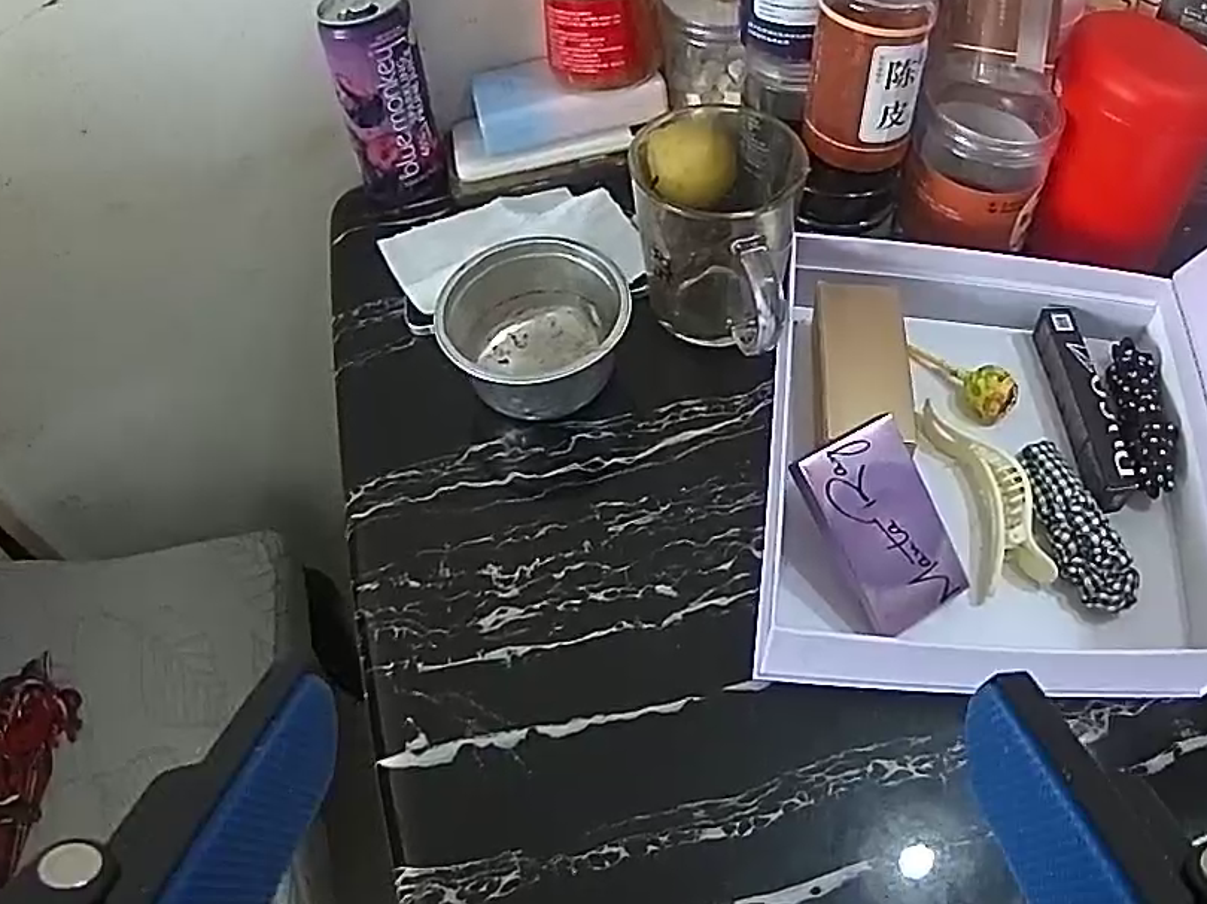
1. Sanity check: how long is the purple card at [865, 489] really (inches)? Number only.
3.5
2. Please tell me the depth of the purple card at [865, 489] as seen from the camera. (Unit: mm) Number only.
391
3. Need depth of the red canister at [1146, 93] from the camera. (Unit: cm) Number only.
40.6
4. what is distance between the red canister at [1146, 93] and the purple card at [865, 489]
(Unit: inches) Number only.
10.4
